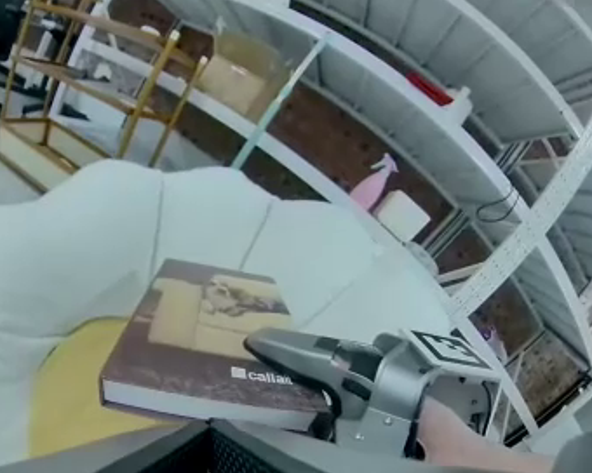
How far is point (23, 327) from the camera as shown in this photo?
17.2 centimetres

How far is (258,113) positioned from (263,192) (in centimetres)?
50.7

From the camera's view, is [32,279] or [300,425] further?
[32,279]

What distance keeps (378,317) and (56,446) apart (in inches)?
18.45

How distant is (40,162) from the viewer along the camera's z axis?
647mm

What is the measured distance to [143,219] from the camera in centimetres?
37.7

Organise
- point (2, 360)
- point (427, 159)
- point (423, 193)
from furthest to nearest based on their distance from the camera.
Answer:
point (423, 193), point (427, 159), point (2, 360)

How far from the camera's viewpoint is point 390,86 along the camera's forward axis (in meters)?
0.842

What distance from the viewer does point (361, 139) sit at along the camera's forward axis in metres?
1.465

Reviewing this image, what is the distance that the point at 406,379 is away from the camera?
154mm

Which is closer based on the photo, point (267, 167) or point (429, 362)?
point (429, 362)

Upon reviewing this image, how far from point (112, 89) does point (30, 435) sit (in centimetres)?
95.9

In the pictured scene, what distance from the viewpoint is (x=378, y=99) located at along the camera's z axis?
104.8 cm

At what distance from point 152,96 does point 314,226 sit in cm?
160.8

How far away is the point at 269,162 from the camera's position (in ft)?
4.979

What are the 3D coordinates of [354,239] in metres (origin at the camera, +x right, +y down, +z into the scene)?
(0.108, 0.004, 0.508)

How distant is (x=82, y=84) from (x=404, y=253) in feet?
3.862

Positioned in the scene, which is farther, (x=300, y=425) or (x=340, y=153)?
(x=340, y=153)

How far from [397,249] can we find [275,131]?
942mm

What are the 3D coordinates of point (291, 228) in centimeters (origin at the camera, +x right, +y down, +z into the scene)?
(-0.8, -1.5, 50.6)

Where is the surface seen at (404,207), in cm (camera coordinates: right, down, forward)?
(36.3, -10.0, 91.6)

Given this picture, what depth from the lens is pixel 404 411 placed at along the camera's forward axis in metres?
0.149

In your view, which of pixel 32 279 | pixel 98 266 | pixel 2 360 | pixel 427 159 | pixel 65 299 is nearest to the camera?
pixel 2 360
